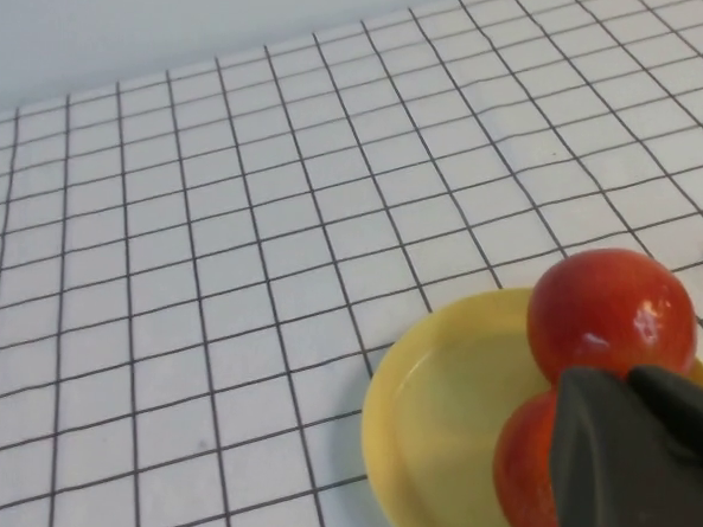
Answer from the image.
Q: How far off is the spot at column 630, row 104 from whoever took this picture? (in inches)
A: 21.6in
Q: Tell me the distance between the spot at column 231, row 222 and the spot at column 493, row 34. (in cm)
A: 29.7cm
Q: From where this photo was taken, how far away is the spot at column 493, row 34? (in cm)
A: 64.0cm
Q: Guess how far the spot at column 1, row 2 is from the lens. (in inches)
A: 23.9in
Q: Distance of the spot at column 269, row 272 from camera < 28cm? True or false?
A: False
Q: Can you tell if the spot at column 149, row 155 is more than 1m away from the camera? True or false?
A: False
